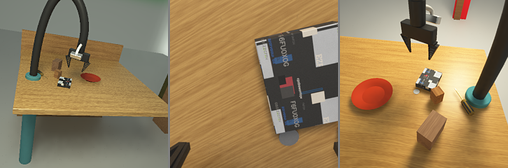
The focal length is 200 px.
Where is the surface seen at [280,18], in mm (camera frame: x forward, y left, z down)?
(191, -26, -62)

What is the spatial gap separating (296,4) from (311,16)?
1.8cm

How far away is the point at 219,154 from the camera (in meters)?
0.242

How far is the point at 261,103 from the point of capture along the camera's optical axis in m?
0.221

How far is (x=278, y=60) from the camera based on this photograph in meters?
0.182

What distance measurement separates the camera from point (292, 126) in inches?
8.10

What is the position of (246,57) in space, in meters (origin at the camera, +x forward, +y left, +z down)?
(0.203, 0.007, -0.026)

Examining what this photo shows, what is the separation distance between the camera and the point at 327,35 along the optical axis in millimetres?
175

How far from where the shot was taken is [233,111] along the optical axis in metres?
0.223

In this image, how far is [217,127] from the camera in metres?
0.230

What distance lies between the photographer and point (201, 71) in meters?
0.206

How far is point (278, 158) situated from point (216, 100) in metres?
0.106

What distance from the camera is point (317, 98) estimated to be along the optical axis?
19.6 centimetres

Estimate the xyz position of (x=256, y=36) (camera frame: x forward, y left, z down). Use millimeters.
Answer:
(196, -3, -46)

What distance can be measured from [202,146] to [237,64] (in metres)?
0.108
